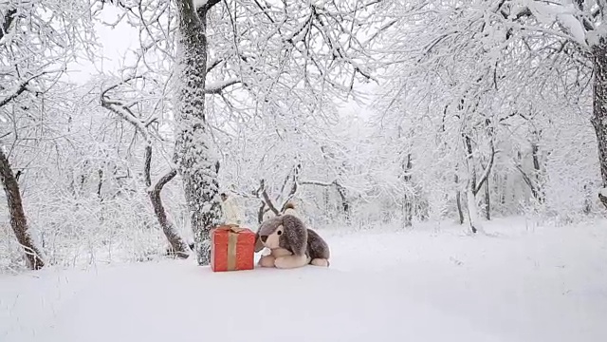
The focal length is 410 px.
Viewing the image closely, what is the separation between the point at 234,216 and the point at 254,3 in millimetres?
3289

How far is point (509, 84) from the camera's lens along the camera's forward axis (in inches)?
246

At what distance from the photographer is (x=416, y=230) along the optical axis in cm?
1923

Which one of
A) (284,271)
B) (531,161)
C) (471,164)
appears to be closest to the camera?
(284,271)

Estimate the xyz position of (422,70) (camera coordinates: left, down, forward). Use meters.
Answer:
(-1.70, -1.43, 5.90)

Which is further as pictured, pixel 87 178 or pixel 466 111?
pixel 87 178

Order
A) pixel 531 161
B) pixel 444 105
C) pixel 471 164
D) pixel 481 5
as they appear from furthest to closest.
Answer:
pixel 531 161 > pixel 471 164 > pixel 444 105 > pixel 481 5

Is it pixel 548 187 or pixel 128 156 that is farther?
pixel 548 187

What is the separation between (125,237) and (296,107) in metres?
5.82

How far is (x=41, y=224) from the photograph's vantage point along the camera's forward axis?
970cm

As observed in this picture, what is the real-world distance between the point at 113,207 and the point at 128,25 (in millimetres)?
6790

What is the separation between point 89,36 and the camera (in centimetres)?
643

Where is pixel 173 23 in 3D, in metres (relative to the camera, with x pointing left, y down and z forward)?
(2.07, -2.34, 6.56)

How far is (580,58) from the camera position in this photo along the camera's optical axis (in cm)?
677

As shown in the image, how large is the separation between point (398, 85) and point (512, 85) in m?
1.67

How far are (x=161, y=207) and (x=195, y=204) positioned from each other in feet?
13.6

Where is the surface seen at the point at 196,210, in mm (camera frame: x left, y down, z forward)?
(1199, 442, 4652)

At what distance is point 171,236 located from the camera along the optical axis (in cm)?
862

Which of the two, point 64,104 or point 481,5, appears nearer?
point 481,5

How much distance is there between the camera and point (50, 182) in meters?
10.5

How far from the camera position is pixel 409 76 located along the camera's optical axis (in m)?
6.09

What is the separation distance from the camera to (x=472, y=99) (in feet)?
19.9

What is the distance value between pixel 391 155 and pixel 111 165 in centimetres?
1238
